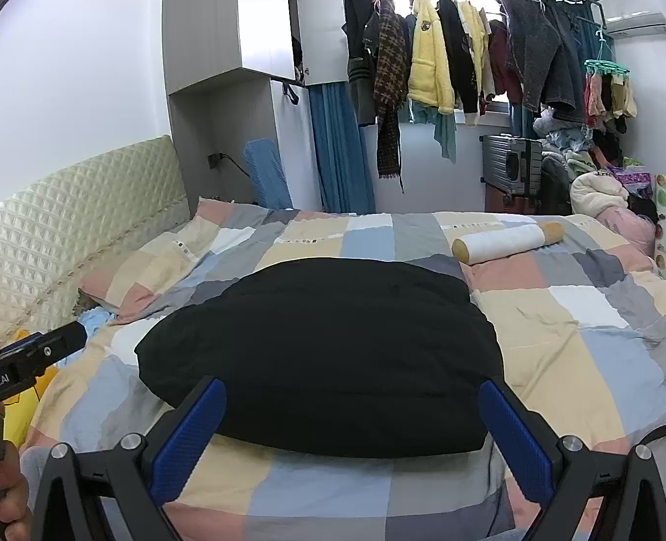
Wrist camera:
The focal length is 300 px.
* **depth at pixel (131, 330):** 65 cm
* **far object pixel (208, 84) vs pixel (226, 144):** pixel (226, 144)
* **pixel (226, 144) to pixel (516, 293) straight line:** 174 cm
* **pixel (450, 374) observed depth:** 30 cm
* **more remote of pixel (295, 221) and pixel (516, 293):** pixel (295, 221)
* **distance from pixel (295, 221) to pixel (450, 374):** 98 cm
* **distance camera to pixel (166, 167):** 125 cm
